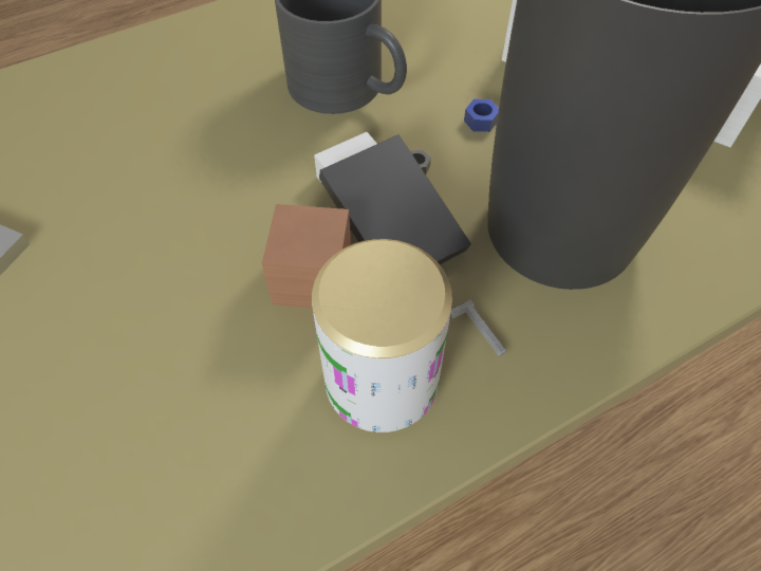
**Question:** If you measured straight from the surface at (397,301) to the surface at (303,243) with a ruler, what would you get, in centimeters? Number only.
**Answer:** 11.8

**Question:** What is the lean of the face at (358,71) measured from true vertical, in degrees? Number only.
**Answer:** 0

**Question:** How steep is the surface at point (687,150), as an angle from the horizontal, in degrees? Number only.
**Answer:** 89

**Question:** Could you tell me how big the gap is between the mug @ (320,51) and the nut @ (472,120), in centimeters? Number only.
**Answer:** 5.8

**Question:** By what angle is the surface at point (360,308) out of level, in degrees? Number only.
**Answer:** 0

